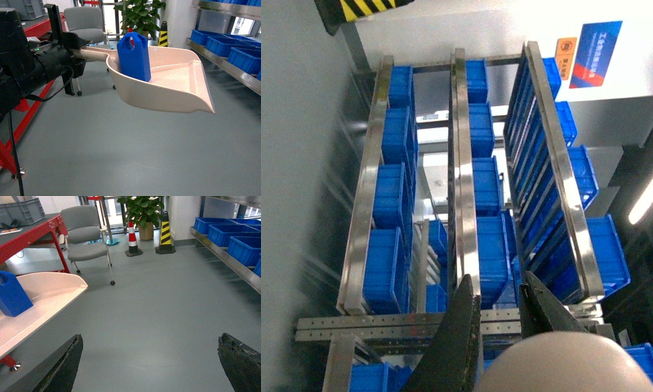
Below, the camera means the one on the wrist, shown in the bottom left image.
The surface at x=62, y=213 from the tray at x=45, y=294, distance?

Best guess: 75.7 inches.

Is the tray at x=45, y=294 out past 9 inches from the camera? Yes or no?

Yes

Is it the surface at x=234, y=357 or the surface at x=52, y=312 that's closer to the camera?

That's the surface at x=234, y=357.

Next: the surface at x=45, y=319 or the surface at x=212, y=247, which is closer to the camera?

That's the surface at x=45, y=319.

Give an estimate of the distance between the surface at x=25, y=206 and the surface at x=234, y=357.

It comes to 86.8 inches.

